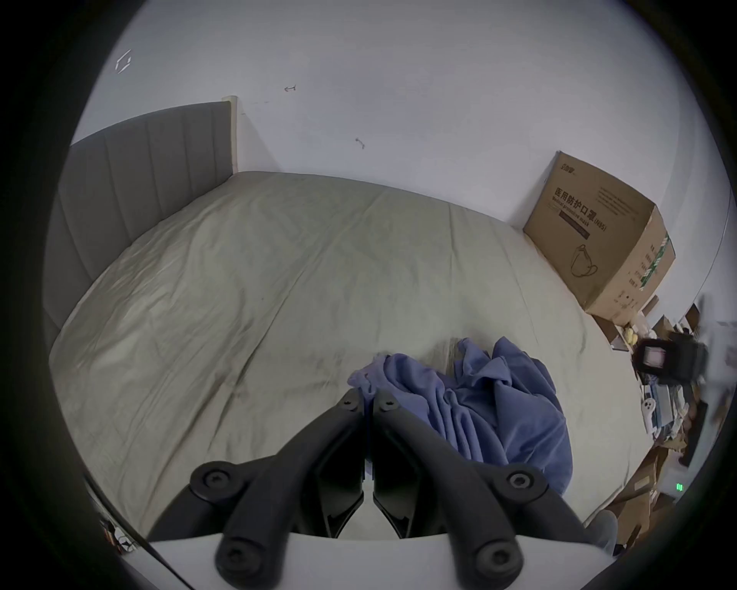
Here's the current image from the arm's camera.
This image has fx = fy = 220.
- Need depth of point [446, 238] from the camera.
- 60.5 centimetres
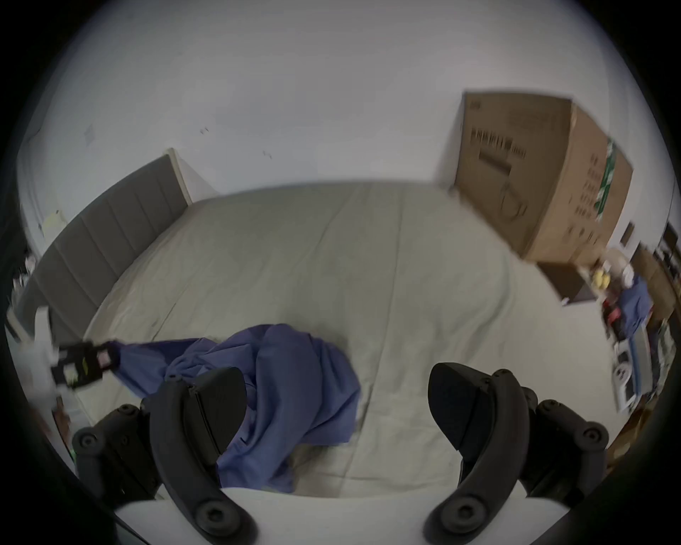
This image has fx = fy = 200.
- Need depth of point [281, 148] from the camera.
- 80.9 centimetres
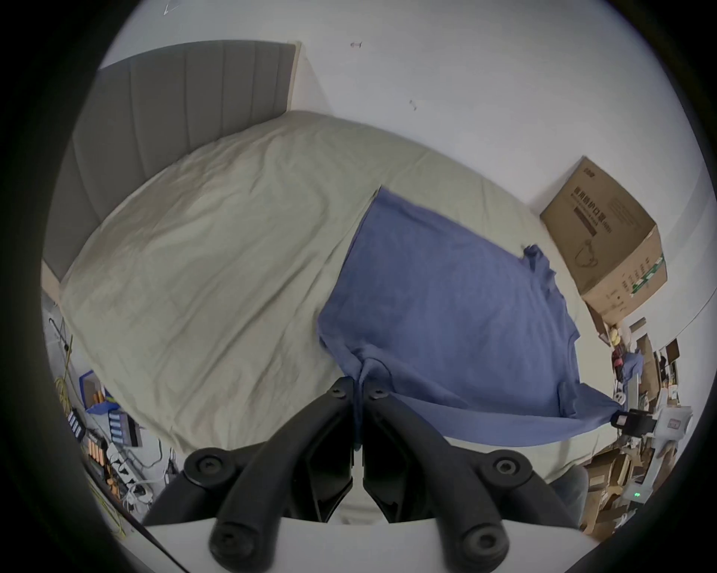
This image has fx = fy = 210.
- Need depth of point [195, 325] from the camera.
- 20.4 centimetres
